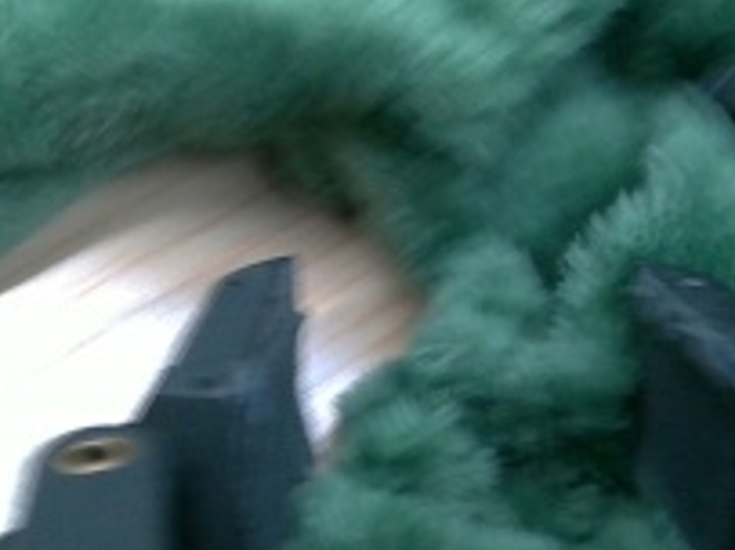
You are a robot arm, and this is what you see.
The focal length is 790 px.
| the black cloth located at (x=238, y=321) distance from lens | Can't see any black cloth |
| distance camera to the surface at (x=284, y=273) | 3.6 in |
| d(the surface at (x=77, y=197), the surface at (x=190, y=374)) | 2.2 in |
